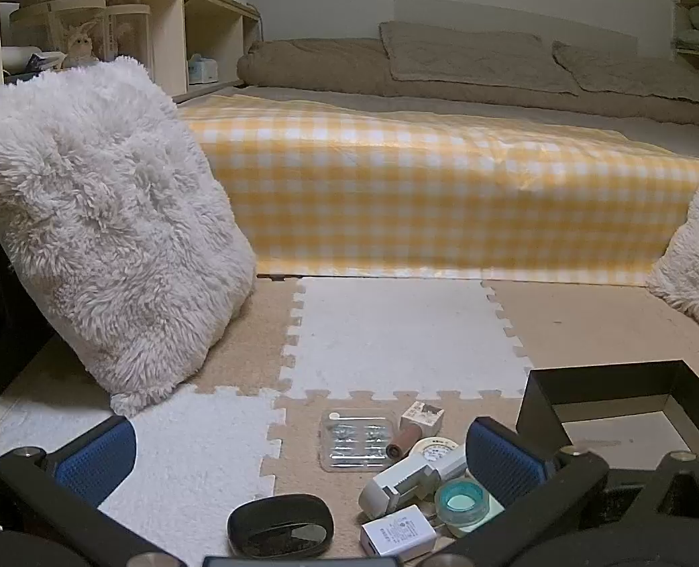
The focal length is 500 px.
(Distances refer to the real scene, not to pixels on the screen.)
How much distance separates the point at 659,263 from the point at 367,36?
1593mm

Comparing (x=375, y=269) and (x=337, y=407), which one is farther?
(x=375, y=269)

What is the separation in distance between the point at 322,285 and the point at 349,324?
0.392ft

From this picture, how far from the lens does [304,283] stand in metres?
0.756

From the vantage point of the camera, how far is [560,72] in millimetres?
1742

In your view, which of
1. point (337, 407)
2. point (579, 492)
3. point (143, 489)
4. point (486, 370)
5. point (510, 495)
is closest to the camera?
point (579, 492)

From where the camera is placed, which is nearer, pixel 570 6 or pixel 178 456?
pixel 178 456

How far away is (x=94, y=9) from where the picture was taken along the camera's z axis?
71.2cm

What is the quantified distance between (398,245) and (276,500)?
49.1cm

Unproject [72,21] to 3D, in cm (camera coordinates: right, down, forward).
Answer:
(-46.9, -46.9, 68.9)

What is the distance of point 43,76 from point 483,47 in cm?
171.8

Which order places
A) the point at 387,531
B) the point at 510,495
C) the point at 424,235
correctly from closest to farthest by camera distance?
the point at 510,495 < the point at 387,531 < the point at 424,235

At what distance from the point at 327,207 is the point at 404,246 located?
13.5 centimetres

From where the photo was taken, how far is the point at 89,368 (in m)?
0.443

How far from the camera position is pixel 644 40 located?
1.886 metres

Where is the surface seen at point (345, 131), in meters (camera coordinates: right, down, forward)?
(-0.004, -0.213, 0.680)

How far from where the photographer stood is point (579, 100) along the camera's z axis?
65.93 inches

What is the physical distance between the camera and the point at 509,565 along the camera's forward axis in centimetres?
6.3

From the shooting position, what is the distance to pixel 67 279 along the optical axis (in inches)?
15.83

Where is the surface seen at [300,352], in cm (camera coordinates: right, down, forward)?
(-5.8, 8.2, 58.9)

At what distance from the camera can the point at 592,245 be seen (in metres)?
0.754

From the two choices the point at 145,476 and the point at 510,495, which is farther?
the point at 145,476

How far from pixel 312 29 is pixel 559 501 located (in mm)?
2121
